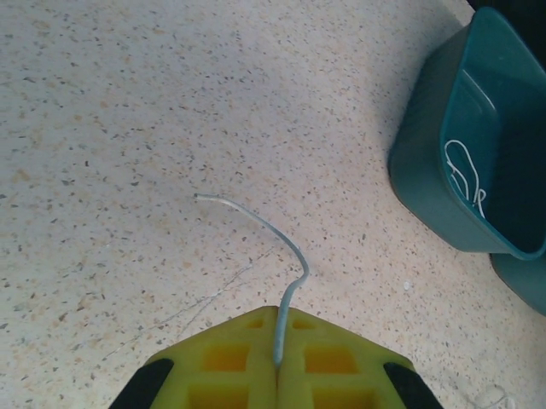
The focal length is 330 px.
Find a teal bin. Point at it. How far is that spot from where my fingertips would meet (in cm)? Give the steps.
Where the fingertips would meet: at (277, 325), depth ~ 9.3 cm
Teal bin: at (479, 95), depth ~ 41.0 cm
Ahead = object depth - fingertip depth = 41.0 - 9.3 = 31.7 cm
Right of the fingertips ~ 25.6 cm
Down from the fingertips ~ -16.9 cm
Straight-line distance = sqrt(ahead**2 + right**2 + down**2) = sqrt(31.7**2 + 25.6**2 + (-16.9)**2) = 44.1 cm
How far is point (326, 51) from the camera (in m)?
0.305
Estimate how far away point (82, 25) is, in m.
0.206
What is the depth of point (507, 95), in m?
0.403
